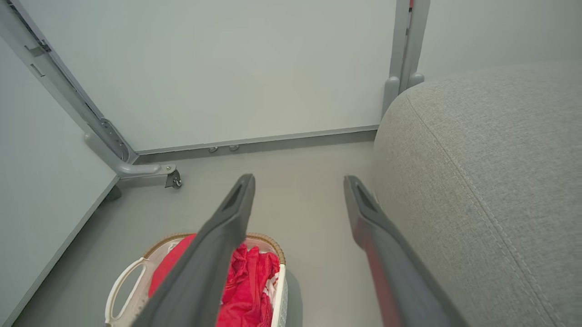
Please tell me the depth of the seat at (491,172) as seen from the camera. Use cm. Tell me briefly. In this image, the depth of the seat at (491,172) is roughly 22.2 centimeters.
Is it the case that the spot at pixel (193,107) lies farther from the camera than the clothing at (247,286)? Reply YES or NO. YES
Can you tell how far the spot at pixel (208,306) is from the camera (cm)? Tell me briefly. The depth of the spot at pixel (208,306) is 6.1 centimeters.
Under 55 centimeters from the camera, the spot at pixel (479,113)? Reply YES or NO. YES
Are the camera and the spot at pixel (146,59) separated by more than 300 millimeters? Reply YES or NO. YES
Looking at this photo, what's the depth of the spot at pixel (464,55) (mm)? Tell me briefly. Relative to the camera, the spot at pixel (464,55) sits at a depth of 581 millimeters.
